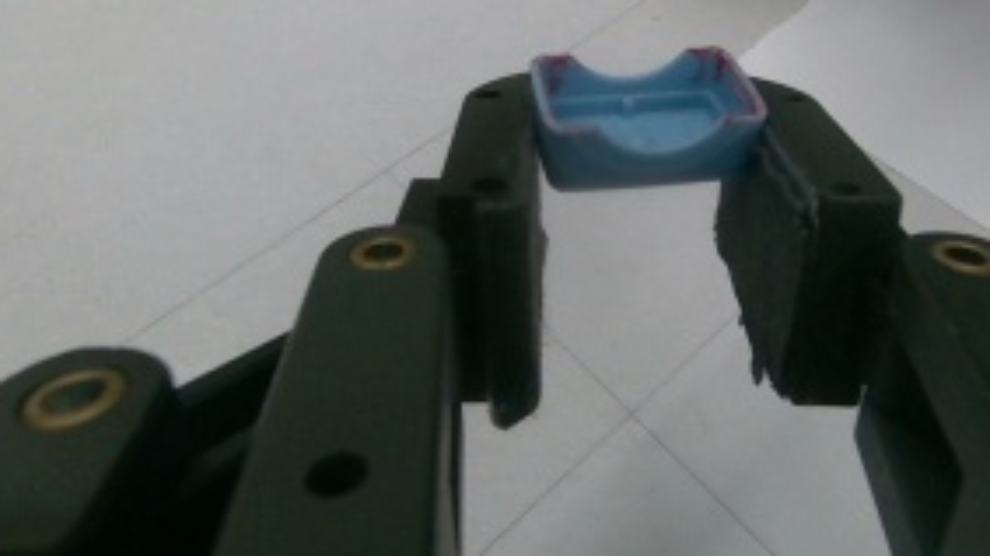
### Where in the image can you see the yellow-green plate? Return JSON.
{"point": null}

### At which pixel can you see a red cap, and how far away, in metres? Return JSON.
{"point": null, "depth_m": null}

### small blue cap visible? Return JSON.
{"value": true}

